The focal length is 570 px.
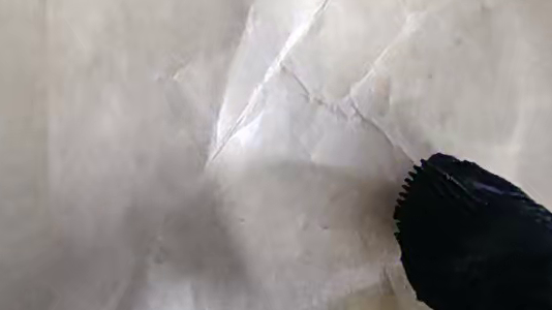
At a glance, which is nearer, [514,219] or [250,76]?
[514,219]

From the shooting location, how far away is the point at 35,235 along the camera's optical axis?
0.289 ft

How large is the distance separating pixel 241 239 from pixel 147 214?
1.6 cm

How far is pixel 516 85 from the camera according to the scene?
12.0cm

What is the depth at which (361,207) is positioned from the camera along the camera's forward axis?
103mm

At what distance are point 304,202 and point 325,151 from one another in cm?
1.0

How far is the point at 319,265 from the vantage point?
0.097 m

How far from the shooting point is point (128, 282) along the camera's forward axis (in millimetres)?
90

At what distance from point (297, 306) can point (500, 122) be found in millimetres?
59

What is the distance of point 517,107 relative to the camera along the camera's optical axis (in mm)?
120

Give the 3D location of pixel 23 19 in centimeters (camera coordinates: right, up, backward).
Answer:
(-3.8, 2.0, -8.9)

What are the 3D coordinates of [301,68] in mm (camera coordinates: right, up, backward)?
(5, 15, -103)

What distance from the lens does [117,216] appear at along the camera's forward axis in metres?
0.091

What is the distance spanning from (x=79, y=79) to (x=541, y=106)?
9.3 centimetres

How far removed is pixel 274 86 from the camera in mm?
101

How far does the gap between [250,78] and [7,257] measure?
49 millimetres

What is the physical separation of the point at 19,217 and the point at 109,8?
0.036m

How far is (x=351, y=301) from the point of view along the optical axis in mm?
98

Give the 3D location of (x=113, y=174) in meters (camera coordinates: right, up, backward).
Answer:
(-0.026, -0.003, -0.092)
